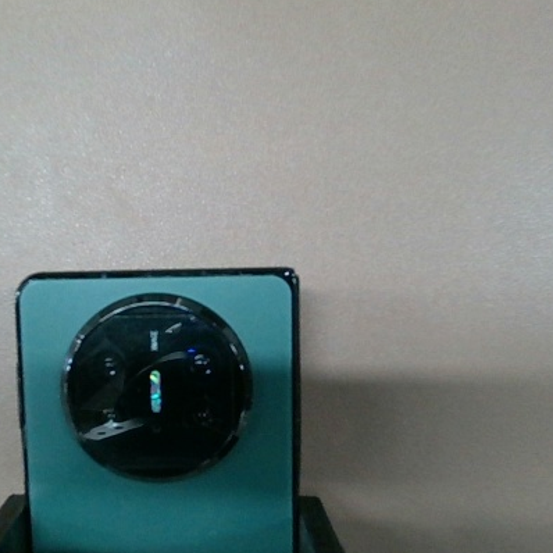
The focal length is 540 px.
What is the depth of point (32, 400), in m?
0.130
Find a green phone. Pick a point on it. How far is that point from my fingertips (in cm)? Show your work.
Where the fingertips would meet: at (163, 516), depth ≈ 16.4 cm
Green phone: at (159, 460), depth ≈ 12.7 cm
Ahead = object depth − fingertip depth = 12.7 − 16.4 = -3.7 cm
Right of the fingertips ≈ 0.1 cm
Down from the fingertips ≈ -2.7 cm
Total distance = √(ahead² + right² + down²) = √((-3.7)² + 0.1² + (-2.7)²) = 4.6 cm
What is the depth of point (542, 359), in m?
0.160
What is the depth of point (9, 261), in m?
0.163
